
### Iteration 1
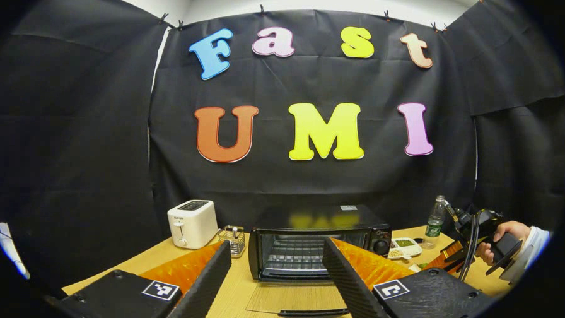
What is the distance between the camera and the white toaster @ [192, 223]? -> Approx. 22.1 inches.
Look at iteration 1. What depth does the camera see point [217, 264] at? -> Approx. 4.3 inches.
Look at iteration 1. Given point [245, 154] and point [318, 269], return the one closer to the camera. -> Point [318, 269].

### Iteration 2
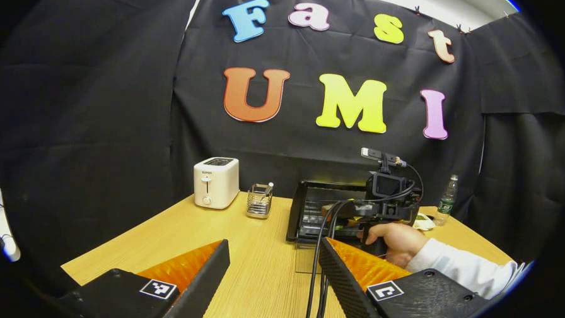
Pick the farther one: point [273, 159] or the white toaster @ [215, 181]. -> Point [273, 159].
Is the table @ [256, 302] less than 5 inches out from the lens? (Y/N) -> N.

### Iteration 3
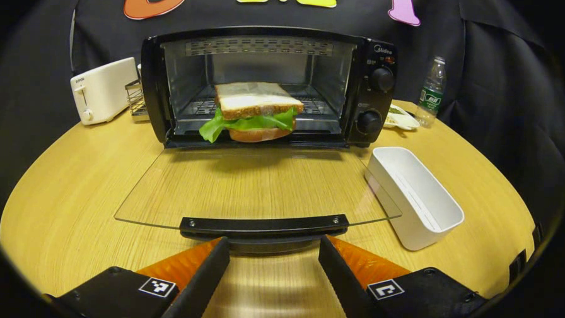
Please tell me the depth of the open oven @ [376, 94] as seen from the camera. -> Approx. 9.0 inches.
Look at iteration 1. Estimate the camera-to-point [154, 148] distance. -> Approx. 33.6 inches.

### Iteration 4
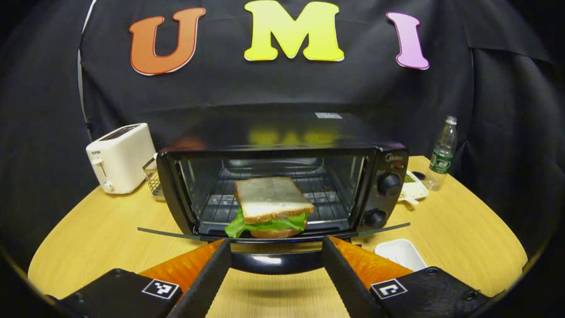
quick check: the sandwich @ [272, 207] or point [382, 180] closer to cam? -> Point [382, 180].
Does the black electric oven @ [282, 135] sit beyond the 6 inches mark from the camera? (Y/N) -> Y.
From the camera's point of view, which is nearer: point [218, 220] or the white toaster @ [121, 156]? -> Point [218, 220].
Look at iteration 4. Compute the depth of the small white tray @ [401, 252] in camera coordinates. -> Approx. 9.4 inches.
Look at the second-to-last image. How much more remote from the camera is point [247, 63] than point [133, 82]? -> Approx. 3.8 inches.
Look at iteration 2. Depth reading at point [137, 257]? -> Approx. 11.0 inches.
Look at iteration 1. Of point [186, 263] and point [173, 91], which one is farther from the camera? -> Point [173, 91].
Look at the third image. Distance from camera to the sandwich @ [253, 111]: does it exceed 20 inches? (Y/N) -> N.
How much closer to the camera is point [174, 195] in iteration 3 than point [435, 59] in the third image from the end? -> 21.2 inches.
